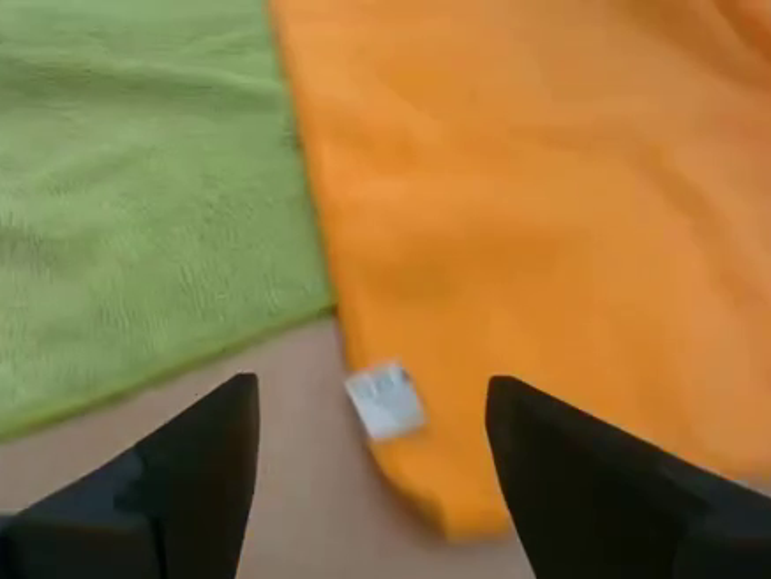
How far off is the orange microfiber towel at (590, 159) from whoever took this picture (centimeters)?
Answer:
I'd estimate 23.0 cm.
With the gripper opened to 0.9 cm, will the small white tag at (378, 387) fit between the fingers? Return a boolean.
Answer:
false
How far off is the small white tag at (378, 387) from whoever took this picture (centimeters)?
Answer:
Roughly 17.6 cm.
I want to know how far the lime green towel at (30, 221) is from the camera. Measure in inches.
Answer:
Around 7.8 in.
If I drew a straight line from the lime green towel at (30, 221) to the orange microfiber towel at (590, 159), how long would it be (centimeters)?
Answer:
Straight line: 21.4 cm.
